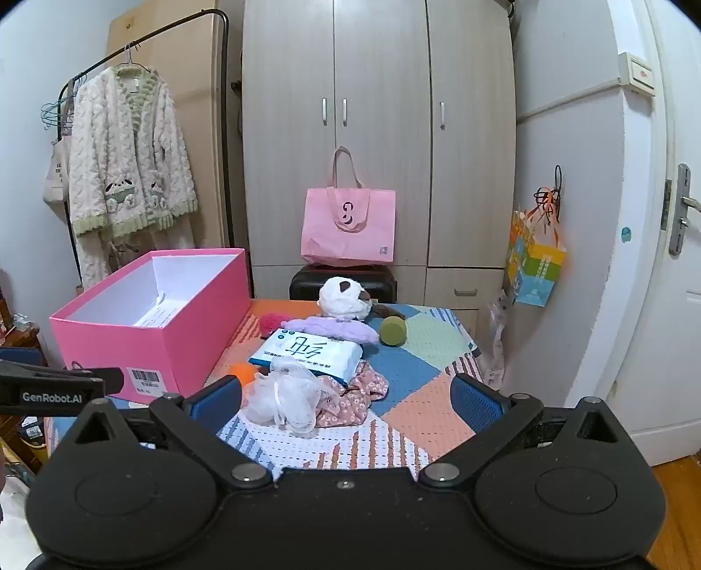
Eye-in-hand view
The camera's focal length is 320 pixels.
1. How far is the point at x=168, y=90 from where the picture was taken (cm)? Leave out the unit.
96.2
2. What's the depth to the point at x=247, y=130 (cm)? Leave out the unit.
106.9
3. Can you tell me which is farther away, the point at x=444, y=541 or the point at x=200, y=204?
point at x=200, y=204
